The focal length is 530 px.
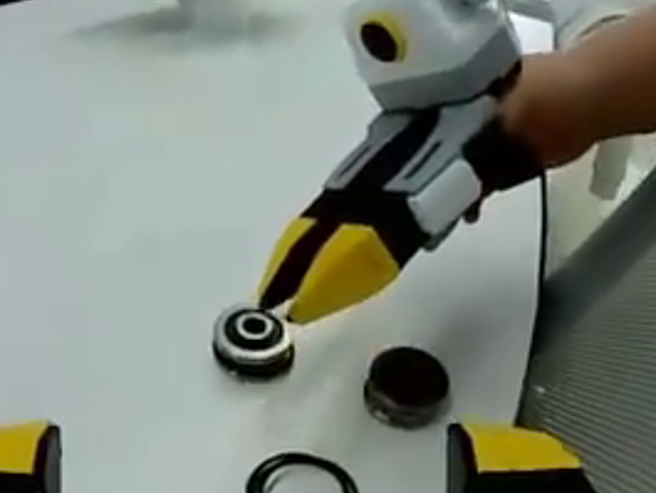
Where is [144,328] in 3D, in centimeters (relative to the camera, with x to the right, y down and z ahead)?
(-10.2, 4.7, 28.0)

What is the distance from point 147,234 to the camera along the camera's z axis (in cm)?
35.2

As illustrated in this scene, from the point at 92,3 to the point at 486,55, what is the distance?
108.4cm

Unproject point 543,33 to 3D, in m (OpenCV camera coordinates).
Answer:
(0.634, -0.591, 1.332)

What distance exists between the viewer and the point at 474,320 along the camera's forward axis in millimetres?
325

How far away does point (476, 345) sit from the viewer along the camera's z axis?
30.7 cm

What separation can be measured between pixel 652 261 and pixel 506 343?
0.109 metres

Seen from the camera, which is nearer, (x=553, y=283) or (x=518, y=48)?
(x=518, y=48)

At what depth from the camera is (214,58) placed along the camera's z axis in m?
0.717

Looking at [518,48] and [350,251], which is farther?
[518,48]

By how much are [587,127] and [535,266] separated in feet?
0.470

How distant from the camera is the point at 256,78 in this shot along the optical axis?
656mm

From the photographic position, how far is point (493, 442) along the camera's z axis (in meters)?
0.101

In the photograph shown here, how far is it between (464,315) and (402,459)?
11.9 centimetres

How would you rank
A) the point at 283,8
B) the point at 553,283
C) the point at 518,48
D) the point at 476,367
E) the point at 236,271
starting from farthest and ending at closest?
the point at 283,8 > the point at 553,283 > the point at 236,271 > the point at 476,367 > the point at 518,48

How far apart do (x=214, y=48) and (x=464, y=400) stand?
0.667 metres

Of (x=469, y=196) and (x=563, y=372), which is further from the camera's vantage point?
(x=563, y=372)

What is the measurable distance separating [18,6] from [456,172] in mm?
1192

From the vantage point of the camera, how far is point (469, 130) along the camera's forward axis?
22.4 cm

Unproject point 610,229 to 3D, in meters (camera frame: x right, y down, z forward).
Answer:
(0.204, -0.008, 0.340)

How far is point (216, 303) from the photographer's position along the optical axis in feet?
1.006

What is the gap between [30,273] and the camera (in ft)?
0.974

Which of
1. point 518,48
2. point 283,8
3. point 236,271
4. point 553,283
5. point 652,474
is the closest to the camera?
point 652,474
